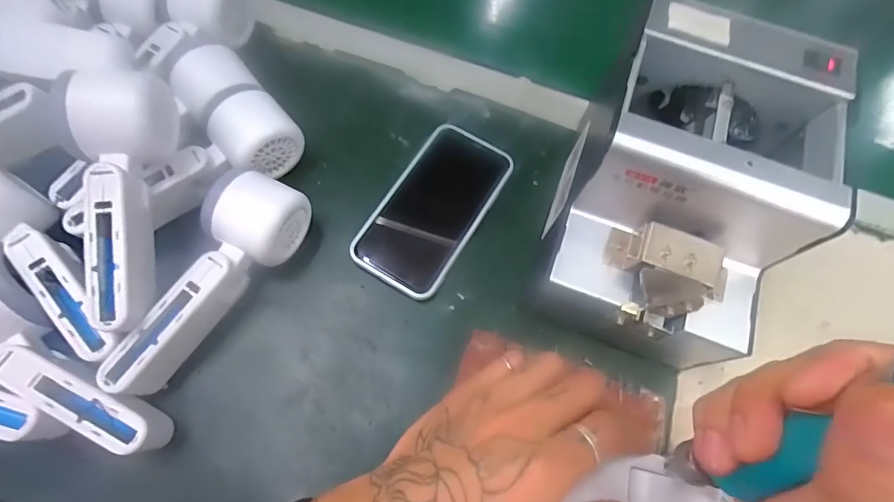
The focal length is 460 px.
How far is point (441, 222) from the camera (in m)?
0.364
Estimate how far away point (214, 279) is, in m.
0.286
